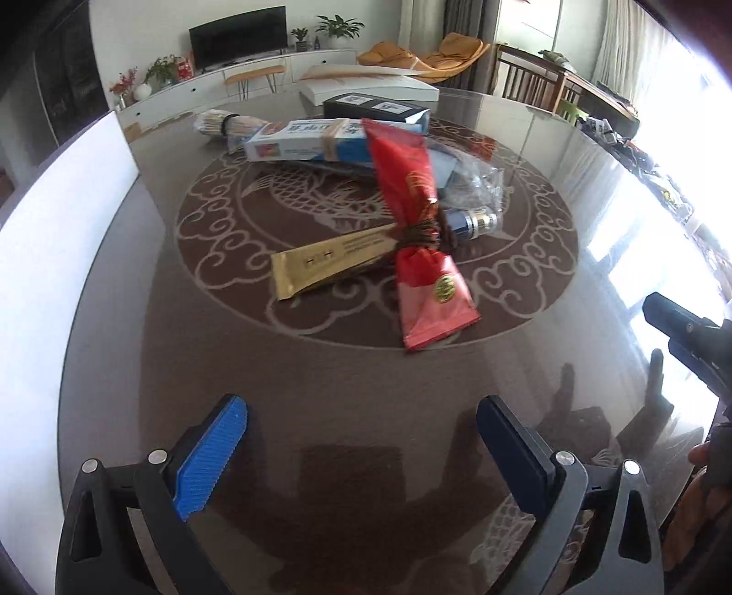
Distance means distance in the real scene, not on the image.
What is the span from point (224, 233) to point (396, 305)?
129 millimetres

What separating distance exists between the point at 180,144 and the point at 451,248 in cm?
38.6

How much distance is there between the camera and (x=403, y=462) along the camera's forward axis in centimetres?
10.8

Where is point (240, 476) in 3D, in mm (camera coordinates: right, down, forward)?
(-52, 70, 102)

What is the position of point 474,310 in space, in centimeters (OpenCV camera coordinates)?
(6.3, -0.4, 14.4)

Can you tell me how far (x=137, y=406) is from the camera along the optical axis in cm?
11.3

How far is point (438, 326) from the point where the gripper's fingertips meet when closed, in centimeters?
5.0

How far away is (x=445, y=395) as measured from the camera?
0.12m

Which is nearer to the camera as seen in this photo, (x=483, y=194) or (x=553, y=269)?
(x=553, y=269)

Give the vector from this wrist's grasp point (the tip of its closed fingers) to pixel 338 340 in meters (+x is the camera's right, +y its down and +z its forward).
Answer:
(-0.010, -0.024, 0.007)

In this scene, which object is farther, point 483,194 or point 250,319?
point 483,194

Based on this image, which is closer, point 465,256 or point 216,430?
point 216,430

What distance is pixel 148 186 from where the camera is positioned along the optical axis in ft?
0.74

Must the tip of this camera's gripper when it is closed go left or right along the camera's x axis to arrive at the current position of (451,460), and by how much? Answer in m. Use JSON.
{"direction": "right", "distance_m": 0.041}

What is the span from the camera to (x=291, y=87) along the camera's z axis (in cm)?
190.6

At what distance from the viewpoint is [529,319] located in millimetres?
146

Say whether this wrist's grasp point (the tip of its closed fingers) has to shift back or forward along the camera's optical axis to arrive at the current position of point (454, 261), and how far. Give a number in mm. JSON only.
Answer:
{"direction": "forward", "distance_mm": 35}

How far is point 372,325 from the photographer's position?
0.14m

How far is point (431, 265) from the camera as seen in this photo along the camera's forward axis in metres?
0.13

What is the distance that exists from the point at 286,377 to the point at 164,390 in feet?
0.23

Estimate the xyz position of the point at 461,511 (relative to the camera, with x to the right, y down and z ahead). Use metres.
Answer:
(0.045, 0.084, 0.096)

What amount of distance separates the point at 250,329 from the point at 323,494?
0.09m

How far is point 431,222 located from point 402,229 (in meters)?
0.02

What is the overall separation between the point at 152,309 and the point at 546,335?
0.798 feet

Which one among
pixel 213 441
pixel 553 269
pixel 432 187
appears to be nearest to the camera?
pixel 213 441

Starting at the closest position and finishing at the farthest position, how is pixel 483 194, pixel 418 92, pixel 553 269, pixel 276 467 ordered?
pixel 276 467, pixel 553 269, pixel 483 194, pixel 418 92

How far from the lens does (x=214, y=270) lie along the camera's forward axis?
15.9 cm
